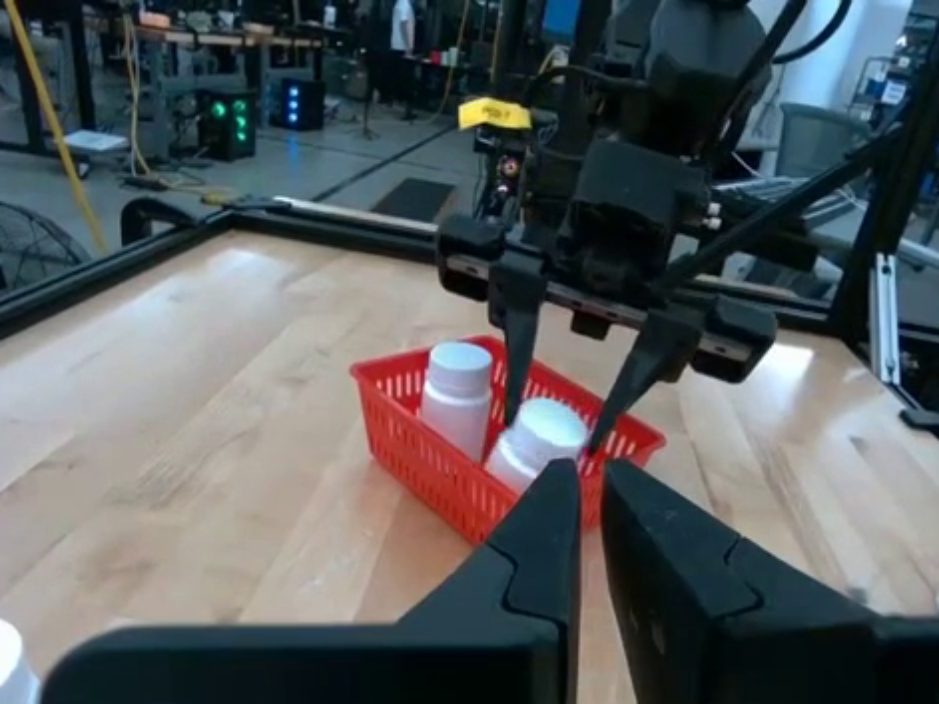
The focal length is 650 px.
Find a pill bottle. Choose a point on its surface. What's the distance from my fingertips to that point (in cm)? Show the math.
Where the fingertips would meet: at (585, 479), depth ≈ 11.0 cm
Pill bottle: at (545, 437), depth ≈ 31.7 cm
Forward = object depth - fingertip depth = 31.7 - 11.0 = 20.7 cm
Right of the fingertips ≈ -0.1 cm
Down from the fingertips ≈ 1.6 cm
Distance = √(forward² + right² + down²) = √(20.7² + (-0.1)² + 1.6²) = 20.8 cm
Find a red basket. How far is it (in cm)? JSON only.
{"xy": [447, 479], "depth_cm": 33.3}
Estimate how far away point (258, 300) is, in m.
0.566
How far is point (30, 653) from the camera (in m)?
0.242
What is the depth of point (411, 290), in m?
0.648
